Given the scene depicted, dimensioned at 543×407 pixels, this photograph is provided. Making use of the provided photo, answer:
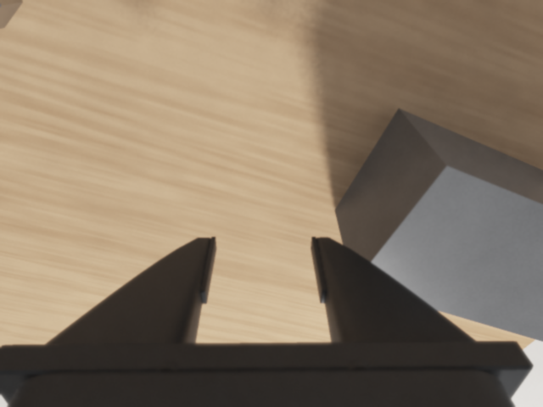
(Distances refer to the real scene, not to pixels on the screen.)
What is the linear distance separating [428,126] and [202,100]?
78mm

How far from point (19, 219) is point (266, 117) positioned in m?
0.118

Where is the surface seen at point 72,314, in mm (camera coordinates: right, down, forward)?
(-109, 60, 189)

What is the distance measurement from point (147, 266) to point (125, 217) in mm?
30

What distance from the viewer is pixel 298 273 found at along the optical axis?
16.9 cm

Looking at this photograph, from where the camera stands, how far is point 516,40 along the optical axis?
10.8 cm

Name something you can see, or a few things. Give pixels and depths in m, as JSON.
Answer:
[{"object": "block", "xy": [451, 224], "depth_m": 0.097}]

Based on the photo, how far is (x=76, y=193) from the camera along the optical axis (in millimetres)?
143

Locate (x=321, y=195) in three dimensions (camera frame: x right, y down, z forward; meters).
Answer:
(0.021, -0.003, 0.142)

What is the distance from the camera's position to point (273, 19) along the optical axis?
0.346 ft

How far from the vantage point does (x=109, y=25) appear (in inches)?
4.21

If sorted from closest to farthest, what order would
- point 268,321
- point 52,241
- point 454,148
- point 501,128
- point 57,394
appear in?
point 57,394, point 454,148, point 501,128, point 52,241, point 268,321

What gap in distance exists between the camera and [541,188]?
0.108 m

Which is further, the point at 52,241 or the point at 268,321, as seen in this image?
the point at 268,321

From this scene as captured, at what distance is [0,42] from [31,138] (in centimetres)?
3.3

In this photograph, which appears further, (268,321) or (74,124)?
(268,321)

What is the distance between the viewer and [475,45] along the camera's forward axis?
4.29 inches

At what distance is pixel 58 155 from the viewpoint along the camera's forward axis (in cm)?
13.3
